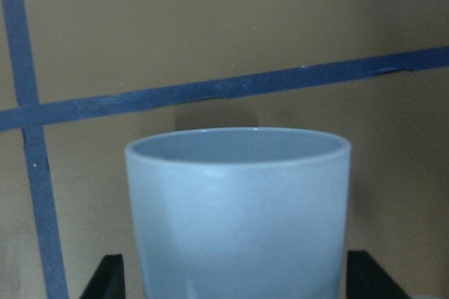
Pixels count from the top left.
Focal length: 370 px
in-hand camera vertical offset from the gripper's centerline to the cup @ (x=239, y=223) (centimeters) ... 3.3 up
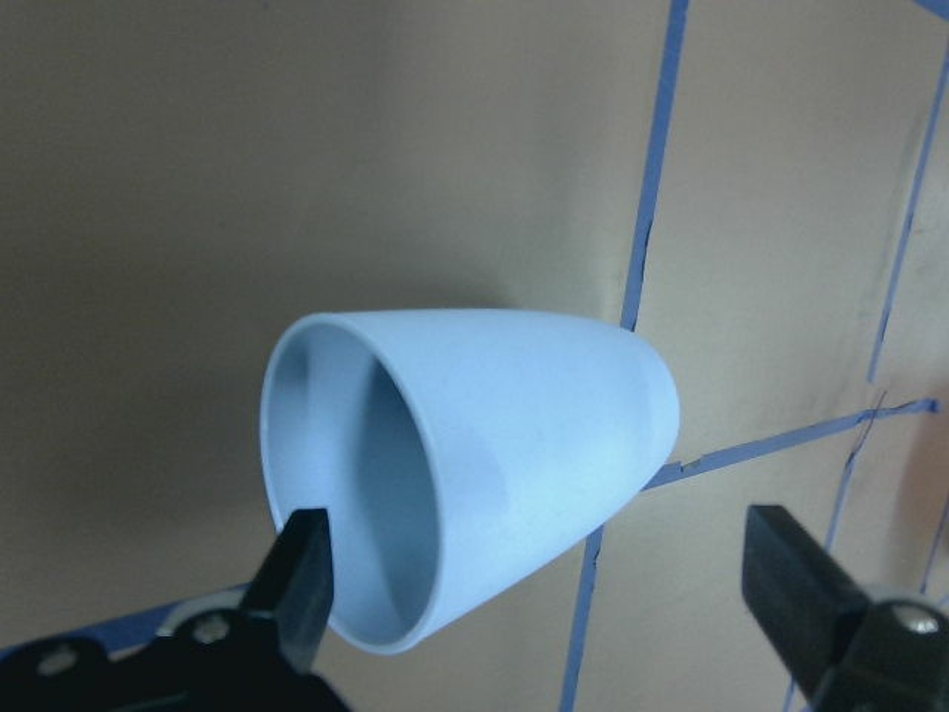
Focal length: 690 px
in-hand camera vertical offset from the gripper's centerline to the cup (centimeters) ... 2.1 up
